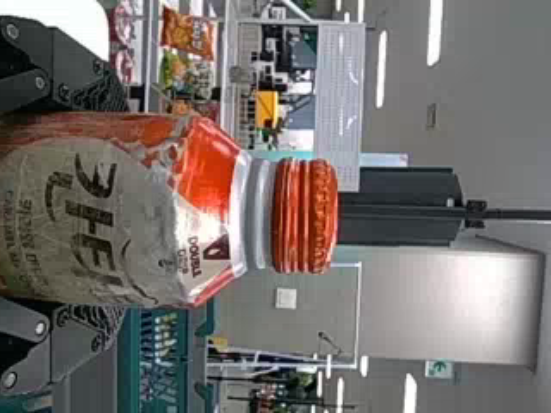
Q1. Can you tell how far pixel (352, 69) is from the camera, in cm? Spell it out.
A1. one hundred fifty-four centimetres

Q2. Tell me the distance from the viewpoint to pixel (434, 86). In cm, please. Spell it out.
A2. four hundred twenty-two centimetres

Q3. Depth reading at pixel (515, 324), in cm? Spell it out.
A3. two hundred thirty centimetres

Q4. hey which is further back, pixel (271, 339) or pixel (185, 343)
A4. pixel (271, 339)

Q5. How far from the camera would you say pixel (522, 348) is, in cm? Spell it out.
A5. two hundred thirty-one centimetres

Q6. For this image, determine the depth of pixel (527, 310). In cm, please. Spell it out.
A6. two hundred twenty-nine centimetres

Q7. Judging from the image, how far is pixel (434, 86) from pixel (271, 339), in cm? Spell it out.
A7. three hundred forty-one centimetres

